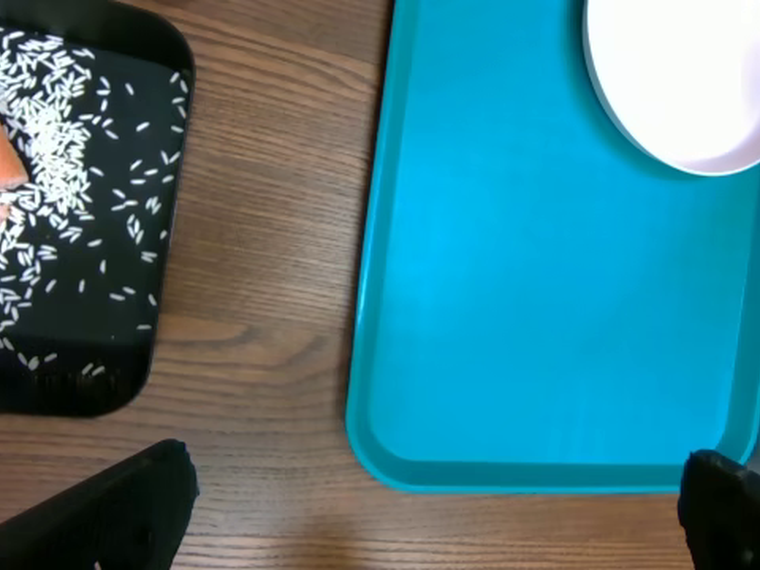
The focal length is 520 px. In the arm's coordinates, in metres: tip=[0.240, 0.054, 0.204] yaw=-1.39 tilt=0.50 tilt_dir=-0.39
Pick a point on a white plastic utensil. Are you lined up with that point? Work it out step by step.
White plastic utensil: pixel (699, 64)
Spot straight below the gripper: (332, 329)
Gap right in the image ≈ 0.251 m
Gap up in the image ≈ 0.181 m
Image right, in the arm's axes = (cos(yaw), sin(yaw)) = (cos(-1.39), sin(-1.39)) = (0.180, -0.984)
Image up, in the arm's axes = (-sin(yaw), cos(yaw)) = (0.984, 0.180)
Move = gap right × image right + gap up × image up = 0.251 × (0.180, -0.984) + 0.181 × (0.984, 0.180) = (0.223, -0.214) m
New position = tip + move = (0.240, 0.054) + (0.223, -0.214) = (0.463, -0.160) m
Distance to move = √(0.223² + (-0.214)²) = 0.309 m
Lined up (within 0.02 m)? 0.309 ≥ 0.02, so no
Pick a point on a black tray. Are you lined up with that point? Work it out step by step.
Black tray: pixel (79, 325)
Spot straight below the gripper: (332, 329)
Gap right in the image ≈ -0.127 m
Gap up in the image ≈ 0.006 m
Image right, in the arm's axes = (cos(yaw), sin(yaw)) = (cos(-1.39), sin(-1.39)) = (0.180, -0.984)
Image up, in the arm's axes = (-sin(yaw), cos(yaw)) = (0.984, 0.180)
Move = gap right × image right + gap up × image up = -0.127 × (0.180, -0.984) + 0.006 × (0.984, 0.180) = (-0.017, 0.126) m
New position = tip + move = (0.240, 0.054) + (-0.017, 0.126) = (0.223, 0.180) m
Distance to move = √((-0.017)² + 0.126²) = 0.127 m
Lined up (within 0.02 m)? 0.127 ≥ 0.02, so no
